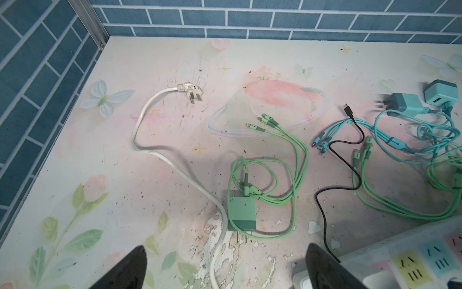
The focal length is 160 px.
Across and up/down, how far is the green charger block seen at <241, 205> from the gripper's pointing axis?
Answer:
right: 0.03 m; down: 0.08 m
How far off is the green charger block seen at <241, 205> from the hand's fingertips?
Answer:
0.15 m
